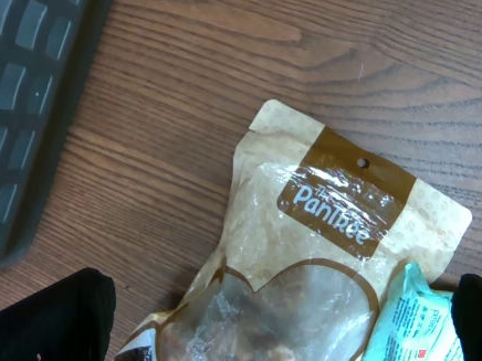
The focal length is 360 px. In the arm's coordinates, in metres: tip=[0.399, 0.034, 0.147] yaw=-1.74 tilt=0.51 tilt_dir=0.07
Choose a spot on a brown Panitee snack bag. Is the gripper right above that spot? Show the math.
Brown Panitee snack bag: at (336, 218)
Where the gripper would land: (305, 226)
Gap right in the image ≈ 0.019 m
Gap up in the image ≈ 0.005 m
Image right, in the arm's axes = (cos(yaw), sin(yaw)) = (cos(-1.74), sin(-1.74)) = (-0.168, -0.986)
Image up, in the arm's axes = (-sin(yaw), cos(yaw)) = (0.986, -0.168)
Move = gap right × image right + gap up × image up = 0.019 × (-0.168, -0.986) + 0.005 × (0.986, -0.168) = (0.002, -0.020) m
Target = tip + move = (0.399, 0.034) + (0.002, -0.020) = (0.401, 0.014) m
Distance to move = √(0.002² + (-0.020)²) = 0.02010 m
Lined up (within 0.02 m)? 0.02010 ≥ 0.02, so no
